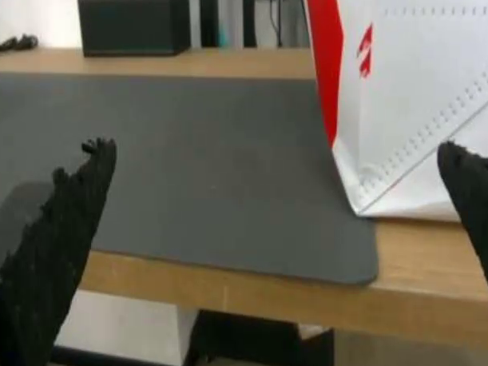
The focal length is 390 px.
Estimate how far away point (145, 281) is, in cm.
23.9
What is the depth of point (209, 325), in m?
1.307
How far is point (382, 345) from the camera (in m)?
1.335
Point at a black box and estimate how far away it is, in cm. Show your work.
Pixel: (133, 22)
Edges: (80, 25), (189, 22)
Span in pixels = √((189 − 80)² + (25 − 22)²) = 109 px
Physical span ≈ 22.4 cm
Depth = focal length × physical span / span in pixels = 390 × 22.4 / 109 = 80.1 cm
